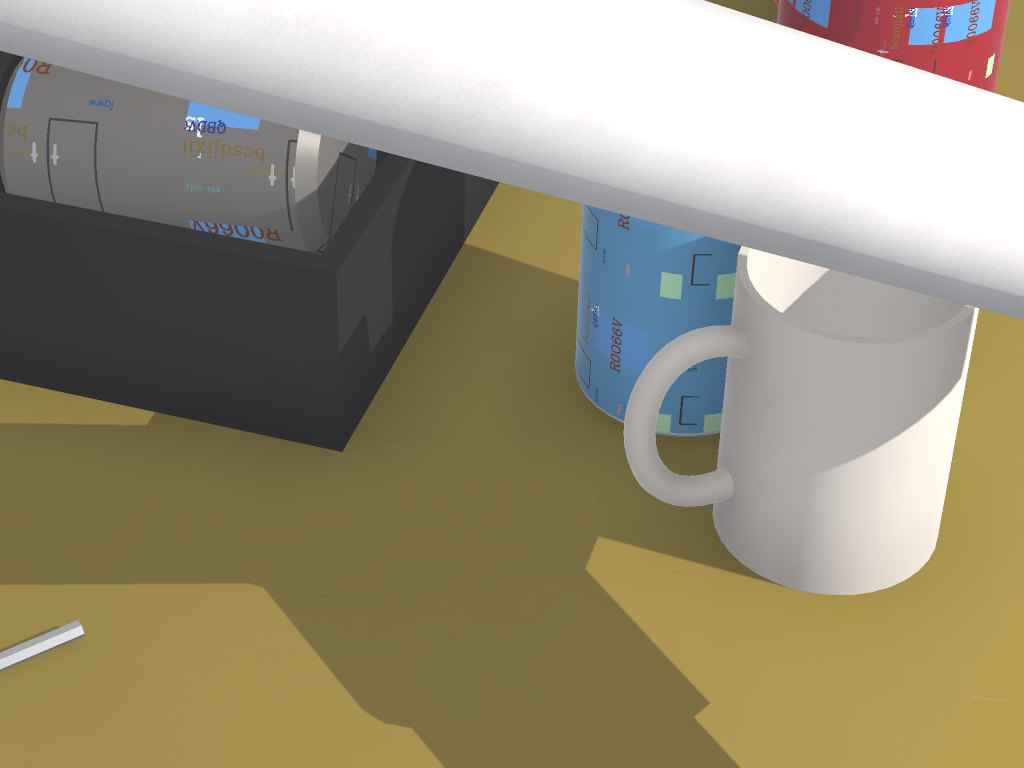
Prompt: Who is nearer to the camera, the mug at pixel (819, 424) or pixel (257, 139)?
Response: The mug at pixel (819, 424) sits closer.

Prompt: Report the depth value at pixel (215, 344). Measure in inches. Roughly is fine.
Response: Looks like 30 inches.

Prompt: Tell me the distance from the viewpoint to pixel (584, 579). Measure in inches. Roughly is fine.
Response: Close to 29 inches.

Prompt: How far away from the viewer does pixel (91, 544) sit? Measure in inches. Roughly is fine.
Response: Its depth is about 29 inches.

Prompt: For this image, determine the depth of pixel (85, 472). Measure in inches. Roughly is fine.
Response: It's 30 inches away.

Prompt: Say the depth of pixel (36, 521). Measure in inches. Roughly is fine.
Response: Pixel (36, 521) sits about 29 inches away.

Prompt: Now find how far the mug at pixel (819, 424) is from pixel (91, 544). Measure in inches. Roughly is fine.
Response: About 9 inches, straight-line.

